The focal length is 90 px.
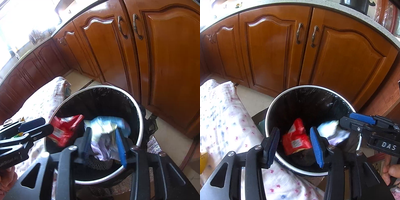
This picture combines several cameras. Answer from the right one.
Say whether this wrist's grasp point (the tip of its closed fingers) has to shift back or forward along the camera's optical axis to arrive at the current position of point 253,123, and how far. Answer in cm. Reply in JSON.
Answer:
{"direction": "forward", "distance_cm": 7.5}

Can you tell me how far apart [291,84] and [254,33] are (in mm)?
426

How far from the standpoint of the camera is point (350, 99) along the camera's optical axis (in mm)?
552

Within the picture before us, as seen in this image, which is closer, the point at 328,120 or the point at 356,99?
the point at 328,120

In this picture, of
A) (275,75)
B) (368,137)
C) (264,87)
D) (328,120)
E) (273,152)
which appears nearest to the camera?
(273,152)

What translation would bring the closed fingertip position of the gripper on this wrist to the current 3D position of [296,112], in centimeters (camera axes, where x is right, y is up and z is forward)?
(-0.2, 0.8, 12.1)

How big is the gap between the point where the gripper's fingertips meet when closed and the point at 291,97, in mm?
108

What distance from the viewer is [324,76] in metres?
0.511

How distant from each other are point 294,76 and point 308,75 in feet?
0.296

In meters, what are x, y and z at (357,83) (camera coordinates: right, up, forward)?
(0.330, 0.097, 0.466)

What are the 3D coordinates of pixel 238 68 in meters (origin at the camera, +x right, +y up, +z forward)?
(-0.536, 0.293, 0.688)

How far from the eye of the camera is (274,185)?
10.6 cm

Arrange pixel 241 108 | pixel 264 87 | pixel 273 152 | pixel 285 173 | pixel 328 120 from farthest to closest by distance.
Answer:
1. pixel 264 87
2. pixel 328 120
3. pixel 241 108
4. pixel 285 173
5. pixel 273 152

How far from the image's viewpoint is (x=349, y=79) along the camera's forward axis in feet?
1.538

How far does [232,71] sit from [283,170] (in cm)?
98.4

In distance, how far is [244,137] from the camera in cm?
15.3

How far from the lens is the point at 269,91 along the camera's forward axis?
755mm

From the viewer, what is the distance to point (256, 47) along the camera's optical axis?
1.634 ft

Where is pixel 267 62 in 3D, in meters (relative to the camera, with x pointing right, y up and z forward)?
(-0.207, 0.244, 0.563)

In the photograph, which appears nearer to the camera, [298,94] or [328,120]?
[298,94]

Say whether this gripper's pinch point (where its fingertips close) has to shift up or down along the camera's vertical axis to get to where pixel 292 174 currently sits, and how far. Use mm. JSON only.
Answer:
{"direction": "down", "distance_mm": 93}

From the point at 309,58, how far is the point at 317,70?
81 mm

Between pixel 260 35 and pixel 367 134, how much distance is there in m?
0.628

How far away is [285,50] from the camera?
1.532 feet

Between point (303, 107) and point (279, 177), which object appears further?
point (303, 107)

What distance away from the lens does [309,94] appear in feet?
0.774

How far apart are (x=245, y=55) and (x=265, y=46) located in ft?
0.697
